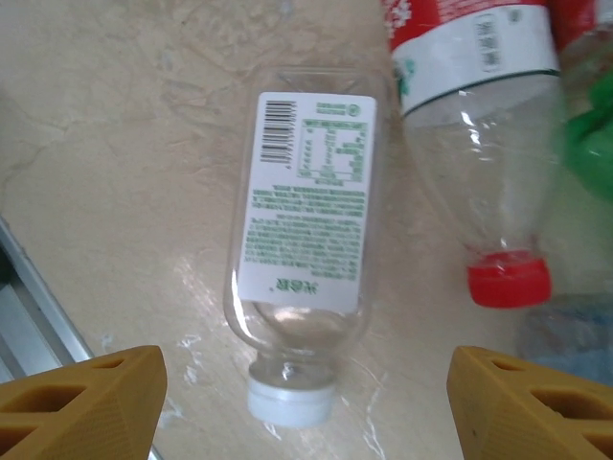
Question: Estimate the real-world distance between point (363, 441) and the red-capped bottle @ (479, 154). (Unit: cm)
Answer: Approximately 14.9 centimeters

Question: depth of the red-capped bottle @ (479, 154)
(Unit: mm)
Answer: Approximately 151 millimeters

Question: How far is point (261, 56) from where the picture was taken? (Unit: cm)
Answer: Approximately 21.4 centimeters

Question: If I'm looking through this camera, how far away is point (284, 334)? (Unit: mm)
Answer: Approximately 164 millimeters

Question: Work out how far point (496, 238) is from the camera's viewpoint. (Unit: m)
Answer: Approximately 0.161 meters

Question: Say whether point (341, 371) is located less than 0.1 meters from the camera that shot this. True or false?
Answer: False

